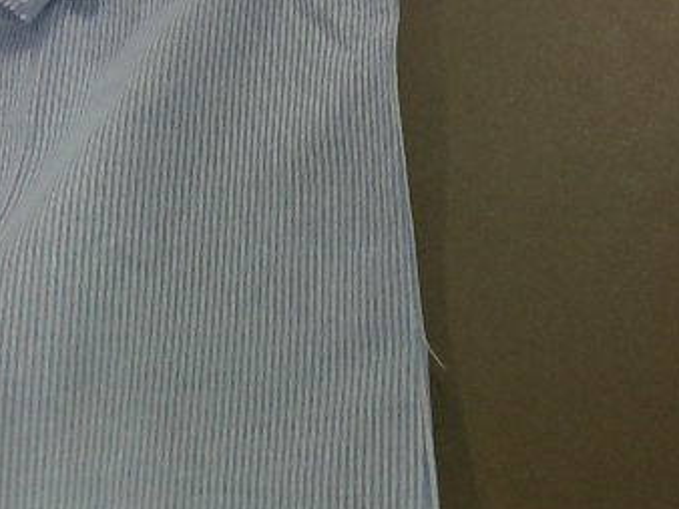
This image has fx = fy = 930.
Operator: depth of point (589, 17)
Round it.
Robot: Approx. 0.32 metres.
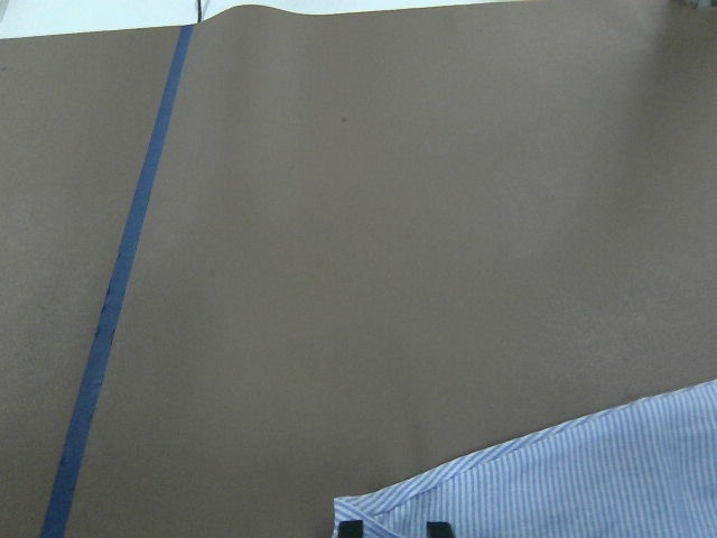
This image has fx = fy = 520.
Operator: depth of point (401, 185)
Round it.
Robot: Approx. 0.31 metres.
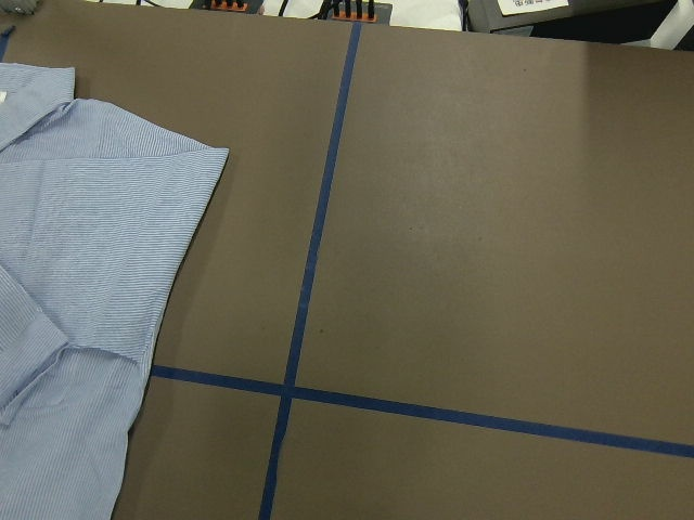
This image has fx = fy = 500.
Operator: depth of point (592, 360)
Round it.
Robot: Approx. 0.44 metres.
